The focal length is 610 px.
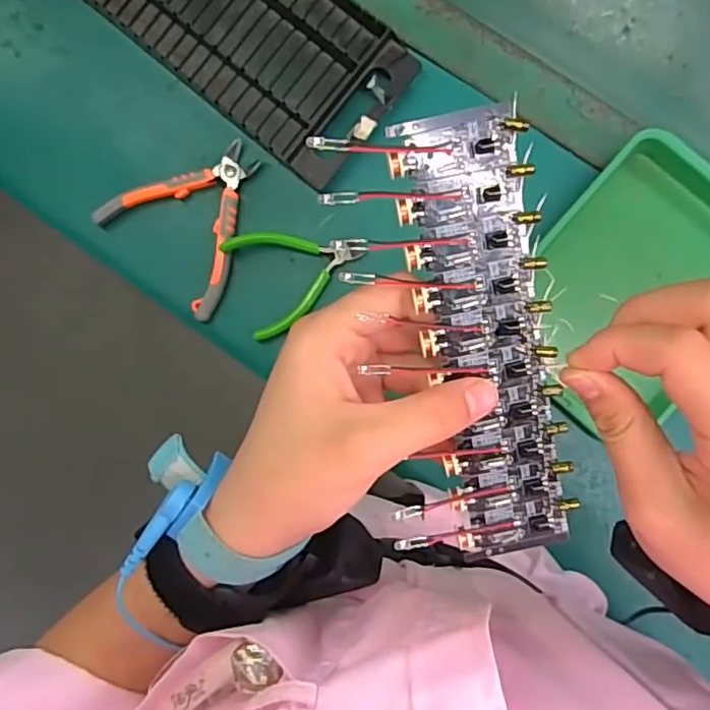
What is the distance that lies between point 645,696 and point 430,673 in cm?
9.3

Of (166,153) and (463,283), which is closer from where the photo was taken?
(463,283)

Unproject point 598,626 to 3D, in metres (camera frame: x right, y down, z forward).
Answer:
(0.126, 0.140, 0.315)

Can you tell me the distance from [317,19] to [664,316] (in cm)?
44.8

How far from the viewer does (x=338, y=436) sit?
0.20 meters

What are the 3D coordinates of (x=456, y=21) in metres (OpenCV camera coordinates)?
(0.087, -0.286, 0.523)

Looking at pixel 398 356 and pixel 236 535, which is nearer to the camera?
pixel 236 535

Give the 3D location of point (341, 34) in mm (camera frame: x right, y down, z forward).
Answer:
(-12, -277, 526)

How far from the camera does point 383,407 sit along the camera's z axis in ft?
0.68

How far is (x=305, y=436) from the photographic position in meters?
0.21

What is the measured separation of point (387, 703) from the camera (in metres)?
0.19

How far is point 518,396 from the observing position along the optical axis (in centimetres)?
22.6

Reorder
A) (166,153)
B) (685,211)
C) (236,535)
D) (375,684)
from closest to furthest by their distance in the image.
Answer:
1. (375,684)
2. (236,535)
3. (685,211)
4. (166,153)

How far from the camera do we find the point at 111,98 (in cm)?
55.6

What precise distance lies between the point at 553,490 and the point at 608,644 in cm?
11.2

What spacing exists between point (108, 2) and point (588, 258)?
47.8cm

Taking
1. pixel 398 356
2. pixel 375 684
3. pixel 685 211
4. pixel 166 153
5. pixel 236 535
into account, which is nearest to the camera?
pixel 375 684

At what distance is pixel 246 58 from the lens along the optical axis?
530mm

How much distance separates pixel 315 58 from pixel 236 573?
0.45 metres

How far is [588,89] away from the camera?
0.52 m

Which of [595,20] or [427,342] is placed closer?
[427,342]

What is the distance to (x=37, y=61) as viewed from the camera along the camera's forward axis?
551 mm

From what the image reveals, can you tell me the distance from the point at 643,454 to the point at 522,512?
0.05m
